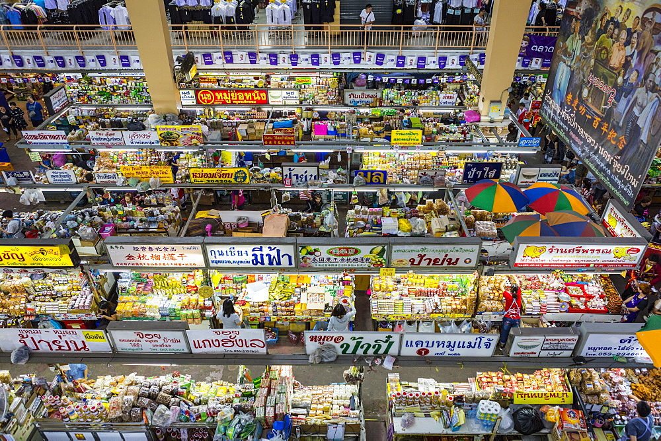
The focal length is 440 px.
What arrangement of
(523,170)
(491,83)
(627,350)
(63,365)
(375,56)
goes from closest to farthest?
(627,350), (63,365), (523,170), (491,83), (375,56)

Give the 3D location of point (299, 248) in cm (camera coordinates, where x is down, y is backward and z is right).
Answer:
(46, -735, -52)

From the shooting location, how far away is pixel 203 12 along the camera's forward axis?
758 inches

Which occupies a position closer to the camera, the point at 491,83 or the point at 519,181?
the point at 519,181

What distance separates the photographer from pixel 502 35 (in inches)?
520

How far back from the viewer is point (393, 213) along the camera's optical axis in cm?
1078

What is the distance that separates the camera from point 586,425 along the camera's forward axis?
6879 millimetres

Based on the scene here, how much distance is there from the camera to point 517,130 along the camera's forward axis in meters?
18.1

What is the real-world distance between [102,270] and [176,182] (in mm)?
4604

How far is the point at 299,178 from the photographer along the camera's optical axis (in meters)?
11.9

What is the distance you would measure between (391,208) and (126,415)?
7872mm

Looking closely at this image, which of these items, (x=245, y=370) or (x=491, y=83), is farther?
(x=491, y=83)

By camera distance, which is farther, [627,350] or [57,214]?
[57,214]

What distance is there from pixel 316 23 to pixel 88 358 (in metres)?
17.0

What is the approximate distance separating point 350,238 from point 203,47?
1303cm

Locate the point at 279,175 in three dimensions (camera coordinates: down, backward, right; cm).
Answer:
(-124, -1232, -140)

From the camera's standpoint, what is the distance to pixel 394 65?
17.0 m

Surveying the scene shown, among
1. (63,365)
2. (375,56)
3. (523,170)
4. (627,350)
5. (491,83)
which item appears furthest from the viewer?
(375,56)

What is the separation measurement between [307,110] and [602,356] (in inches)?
469

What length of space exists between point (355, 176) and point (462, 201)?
2957mm

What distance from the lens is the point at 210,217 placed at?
35.5 feet

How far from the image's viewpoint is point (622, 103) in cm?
855

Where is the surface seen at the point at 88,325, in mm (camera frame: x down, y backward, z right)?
(2171, -9203, -5007)
